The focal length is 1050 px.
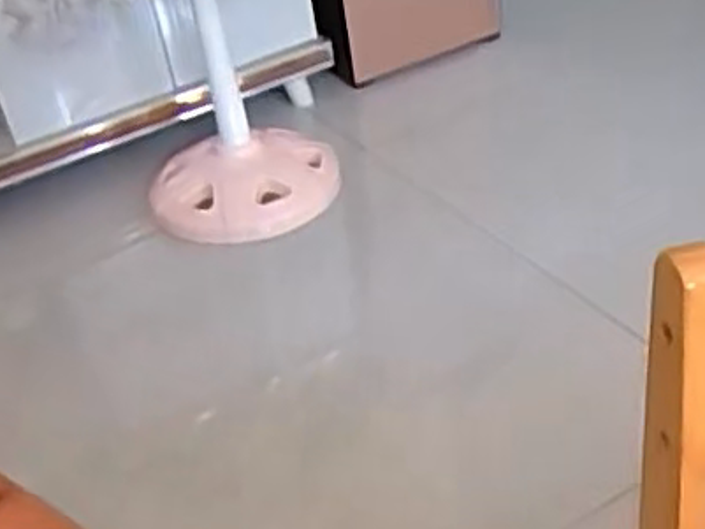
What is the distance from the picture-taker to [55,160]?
163.6 centimetres

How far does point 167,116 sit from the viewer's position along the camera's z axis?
5.266 ft

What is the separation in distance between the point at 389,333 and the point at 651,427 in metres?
1.22

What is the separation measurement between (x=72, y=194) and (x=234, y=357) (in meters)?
0.38

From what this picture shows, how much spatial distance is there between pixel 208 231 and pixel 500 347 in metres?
0.50

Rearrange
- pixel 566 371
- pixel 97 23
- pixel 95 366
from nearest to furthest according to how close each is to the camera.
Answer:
pixel 97 23 → pixel 566 371 → pixel 95 366

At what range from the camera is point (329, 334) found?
176.7cm

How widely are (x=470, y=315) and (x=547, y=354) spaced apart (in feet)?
0.45

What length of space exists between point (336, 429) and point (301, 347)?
0.540ft

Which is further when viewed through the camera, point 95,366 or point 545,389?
point 95,366

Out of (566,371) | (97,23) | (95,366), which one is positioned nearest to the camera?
(97,23)

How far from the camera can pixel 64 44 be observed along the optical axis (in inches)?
58.80

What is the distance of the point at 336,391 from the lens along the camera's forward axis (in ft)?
5.92

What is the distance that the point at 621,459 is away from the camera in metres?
1.64

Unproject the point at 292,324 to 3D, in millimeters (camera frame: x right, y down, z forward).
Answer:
(-99, 103, 1779)

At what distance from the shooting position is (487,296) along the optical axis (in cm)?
166.6

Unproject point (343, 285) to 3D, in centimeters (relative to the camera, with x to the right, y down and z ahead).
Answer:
(-1.3, 3.7, 174.8)

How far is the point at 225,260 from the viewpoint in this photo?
178.3 centimetres

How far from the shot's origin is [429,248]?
1.69m

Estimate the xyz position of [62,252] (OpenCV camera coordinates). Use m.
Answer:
(-0.469, -0.016, 1.757)

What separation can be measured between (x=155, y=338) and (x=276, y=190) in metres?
0.49

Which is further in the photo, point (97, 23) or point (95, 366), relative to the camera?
point (95, 366)
